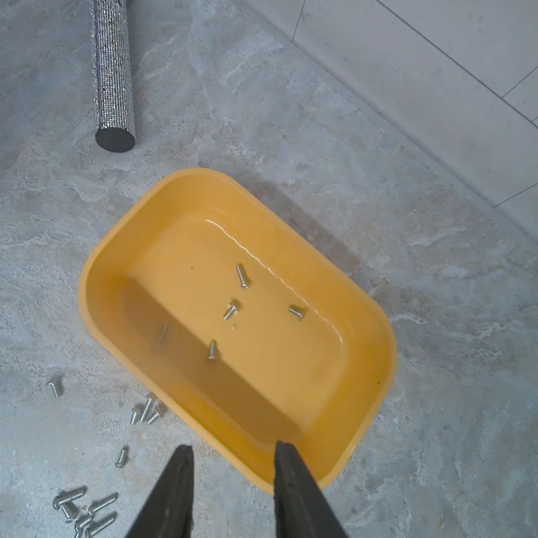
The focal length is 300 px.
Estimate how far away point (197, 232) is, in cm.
31.4
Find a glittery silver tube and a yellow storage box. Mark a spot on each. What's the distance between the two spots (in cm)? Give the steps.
Glittery silver tube: pixel (109, 69), depth ≈ 30.6 cm
Yellow storage box: pixel (96, 280), depth ≈ 25.1 cm
Difference across the image ≈ 20.0 cm
Depth difference = 30.6 - 25.1 = 5.5 cm
Total distance = √(difference across the image² + depth difference²) = √(20.0² + 5.5²) = 20.7 cm
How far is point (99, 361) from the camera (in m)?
0.284
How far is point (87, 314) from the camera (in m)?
0.229
